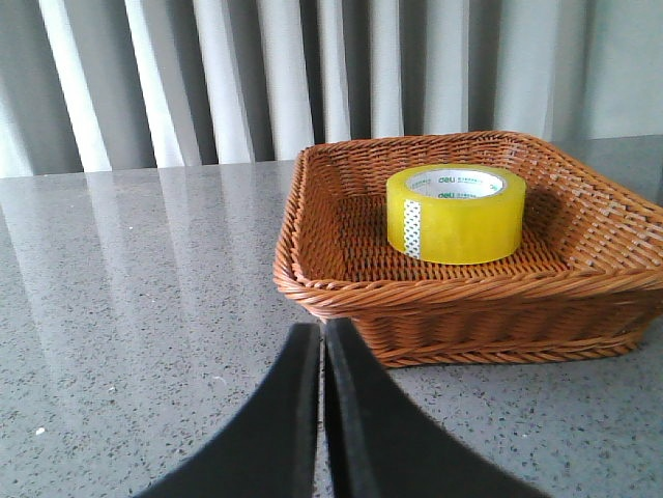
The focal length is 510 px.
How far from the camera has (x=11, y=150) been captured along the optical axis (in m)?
0.772

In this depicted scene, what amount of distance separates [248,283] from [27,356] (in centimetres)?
16.2

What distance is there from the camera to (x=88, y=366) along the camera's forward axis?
33.8 cm

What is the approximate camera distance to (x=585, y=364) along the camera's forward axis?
30.6 centimetres

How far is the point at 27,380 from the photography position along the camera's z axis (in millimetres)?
330

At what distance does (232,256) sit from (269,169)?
281 millimetres

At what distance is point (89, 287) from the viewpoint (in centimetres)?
44.0

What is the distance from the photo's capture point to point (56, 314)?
0.403 metres

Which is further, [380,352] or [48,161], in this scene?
[48,161]

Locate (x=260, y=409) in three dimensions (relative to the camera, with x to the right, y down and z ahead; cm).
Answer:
(-1.1, 2.7, 7.7)

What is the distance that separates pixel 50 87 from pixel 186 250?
0.451m

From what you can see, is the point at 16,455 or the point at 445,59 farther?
the point at 445,59

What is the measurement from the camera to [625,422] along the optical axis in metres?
0.264

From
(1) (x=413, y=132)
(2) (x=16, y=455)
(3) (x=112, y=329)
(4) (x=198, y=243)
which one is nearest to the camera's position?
(2) (x=16, y=455)

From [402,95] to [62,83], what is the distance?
488 mm

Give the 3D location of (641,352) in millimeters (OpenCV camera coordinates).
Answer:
(188, 77, 312)

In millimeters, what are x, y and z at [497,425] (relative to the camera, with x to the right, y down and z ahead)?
(87, 104, 268)

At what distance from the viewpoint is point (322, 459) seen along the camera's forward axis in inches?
9.69

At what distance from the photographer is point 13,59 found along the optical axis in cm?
73.5

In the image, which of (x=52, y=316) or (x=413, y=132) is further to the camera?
(x=413, y=132)

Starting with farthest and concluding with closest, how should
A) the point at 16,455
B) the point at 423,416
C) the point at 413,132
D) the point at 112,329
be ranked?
the point at 413,132
the point at 112,329
the point at 16,455
the point at 423,416

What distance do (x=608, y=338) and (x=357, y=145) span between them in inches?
12.51

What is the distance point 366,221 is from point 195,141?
0.381m
